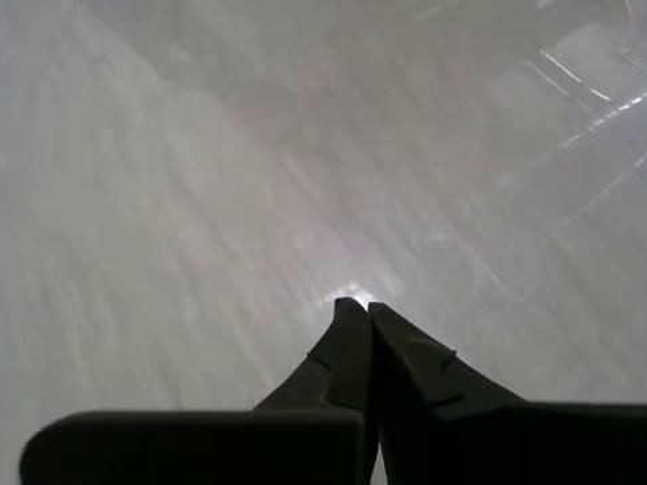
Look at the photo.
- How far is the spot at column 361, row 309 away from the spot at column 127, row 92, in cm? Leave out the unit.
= 13.4
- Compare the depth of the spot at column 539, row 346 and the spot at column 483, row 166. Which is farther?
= spot at column 483, row 166
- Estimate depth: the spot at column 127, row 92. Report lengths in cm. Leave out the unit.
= 17.0
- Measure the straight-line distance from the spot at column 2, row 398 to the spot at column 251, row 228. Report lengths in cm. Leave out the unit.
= 8.5
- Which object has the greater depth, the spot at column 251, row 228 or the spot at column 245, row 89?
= spot at column 245, row 89
